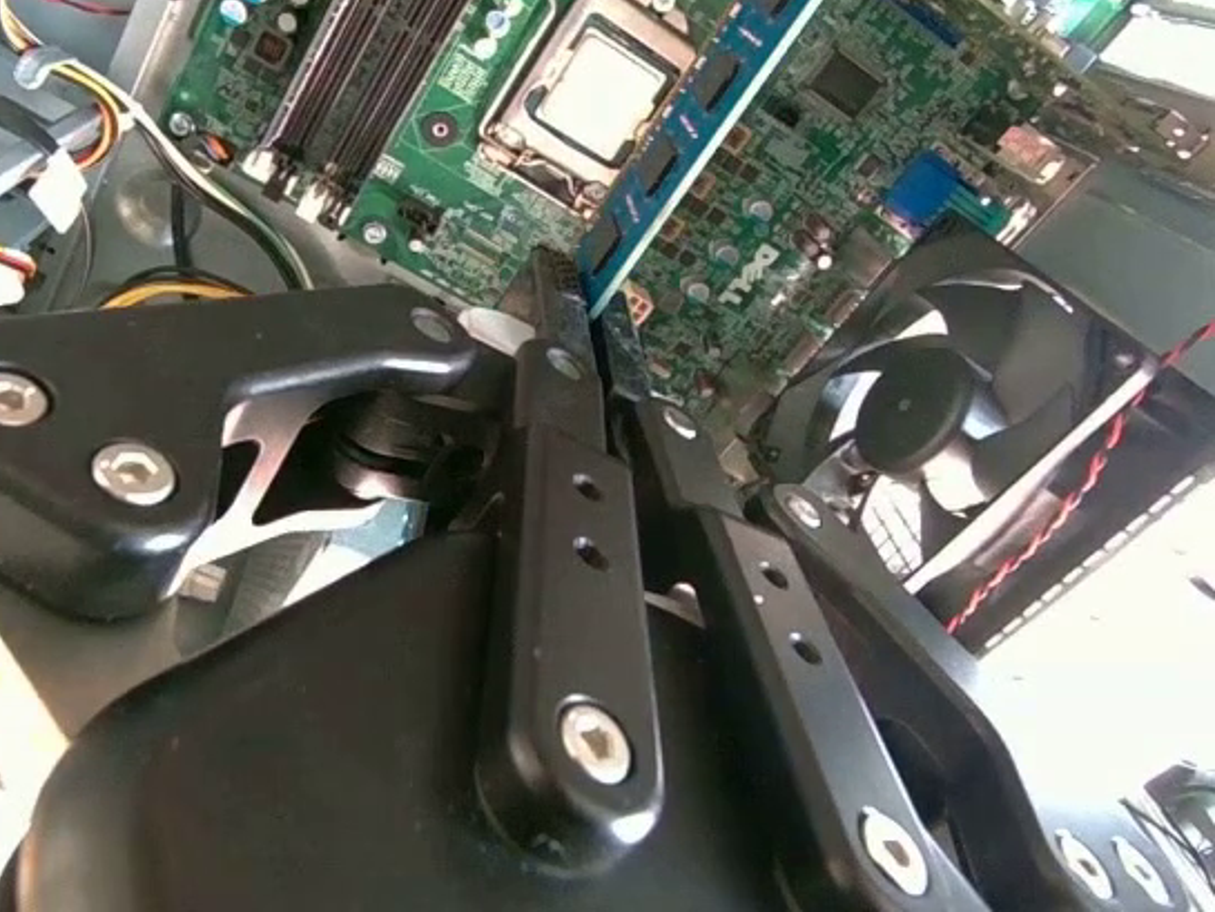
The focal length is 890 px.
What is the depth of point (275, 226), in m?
0.312
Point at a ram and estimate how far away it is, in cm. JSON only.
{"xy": [725, 54], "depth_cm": 14.8}
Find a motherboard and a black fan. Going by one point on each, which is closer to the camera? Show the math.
Motherboard: pixel (859, 90), depth ≈ 28.7 cm
Black fan: pixel (948, 402), depth ≈ 22.1 cm
Compare the depths: 22.1 < 28.7
Answer: black fan
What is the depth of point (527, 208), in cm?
30.6
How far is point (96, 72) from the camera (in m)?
0.294
